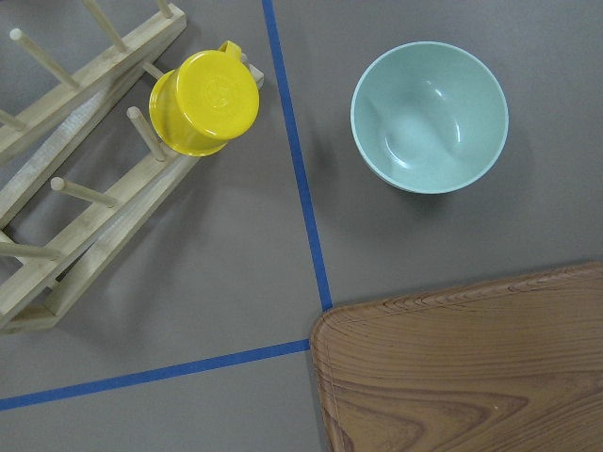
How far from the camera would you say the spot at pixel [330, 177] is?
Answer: 427 millimetres.
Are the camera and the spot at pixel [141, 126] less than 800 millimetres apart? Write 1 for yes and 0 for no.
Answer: 1
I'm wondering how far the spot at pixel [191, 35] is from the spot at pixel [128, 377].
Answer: 341 millimetres.
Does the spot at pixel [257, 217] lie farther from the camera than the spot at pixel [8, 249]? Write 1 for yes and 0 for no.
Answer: 1
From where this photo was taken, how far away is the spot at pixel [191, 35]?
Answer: 447 millimetres.
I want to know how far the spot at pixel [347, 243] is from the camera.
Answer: 418 millimetres.
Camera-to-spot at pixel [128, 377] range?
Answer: 404 millimetres.
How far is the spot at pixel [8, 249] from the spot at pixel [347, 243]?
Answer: 269 millimetres.
